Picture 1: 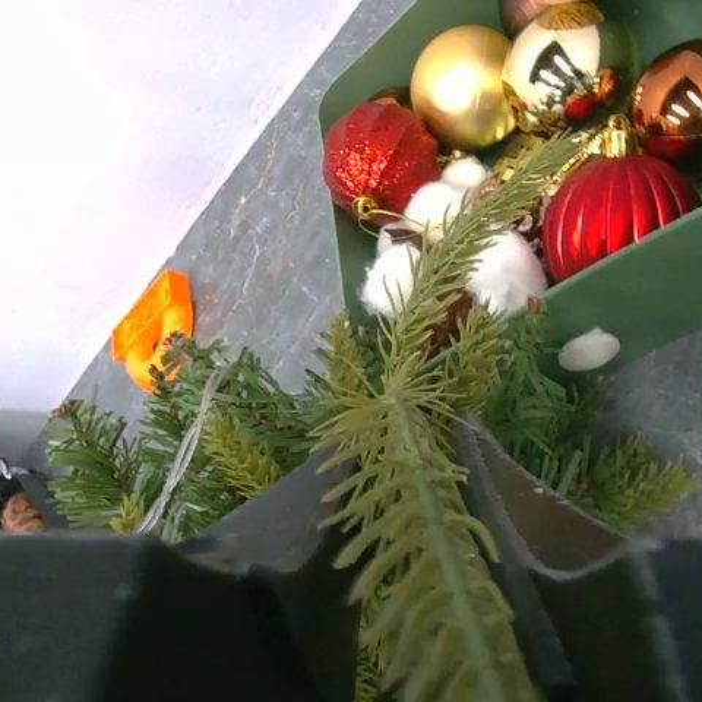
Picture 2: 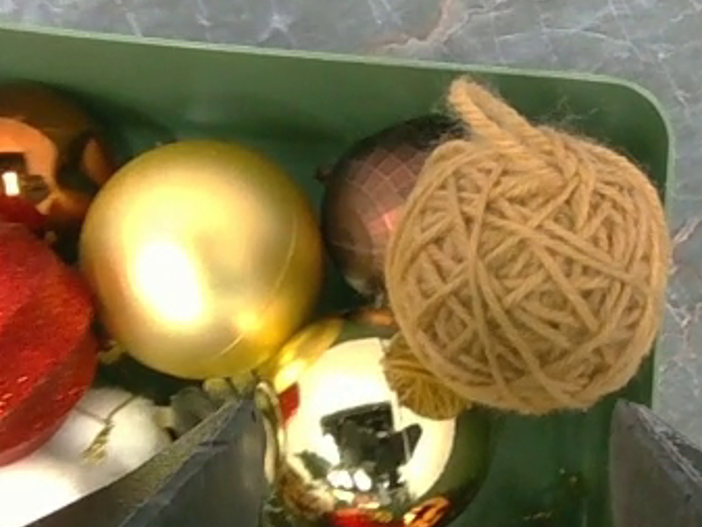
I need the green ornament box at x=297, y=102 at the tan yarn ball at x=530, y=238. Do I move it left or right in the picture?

right

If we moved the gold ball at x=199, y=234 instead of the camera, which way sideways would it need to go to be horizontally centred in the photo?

right

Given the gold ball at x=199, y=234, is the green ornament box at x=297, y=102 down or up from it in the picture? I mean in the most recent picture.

up

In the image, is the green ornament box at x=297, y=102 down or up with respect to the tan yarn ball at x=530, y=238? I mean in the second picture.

up

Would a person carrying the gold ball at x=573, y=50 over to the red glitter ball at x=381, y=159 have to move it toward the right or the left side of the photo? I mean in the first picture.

left

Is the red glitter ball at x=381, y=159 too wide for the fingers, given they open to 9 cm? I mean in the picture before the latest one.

No.

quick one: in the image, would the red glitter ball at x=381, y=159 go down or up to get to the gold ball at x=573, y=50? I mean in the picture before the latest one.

up

